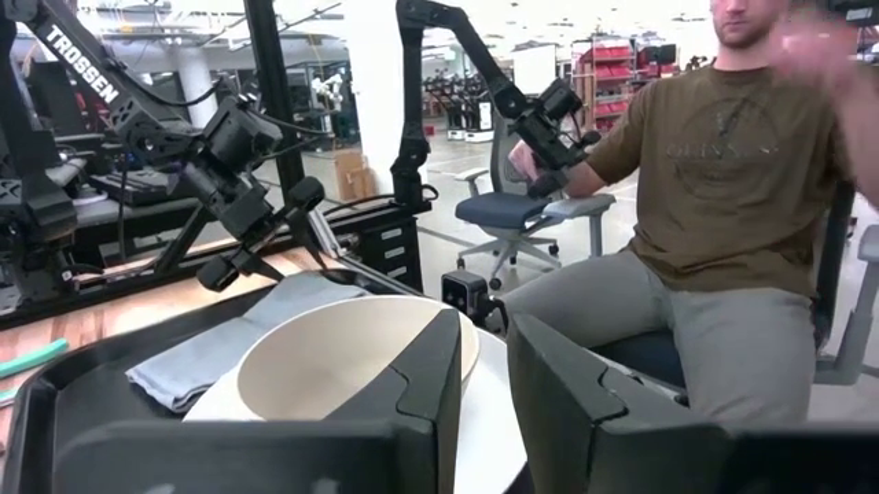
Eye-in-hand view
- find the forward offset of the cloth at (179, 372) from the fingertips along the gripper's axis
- Along the gripper's pointing direction, the cloth at (179, 372) lies ahead of the fingertips by 251 millimeters.
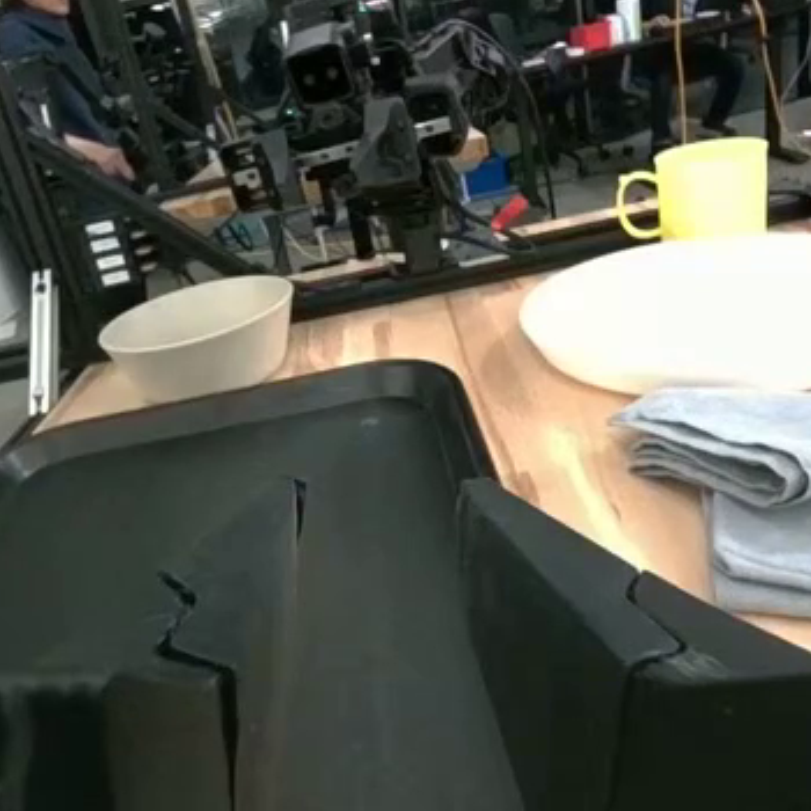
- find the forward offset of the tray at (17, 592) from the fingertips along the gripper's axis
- Along the gripper's pointing direction, the tray at (17, 592) lies ahead of the fingertips by 268 millimeters.
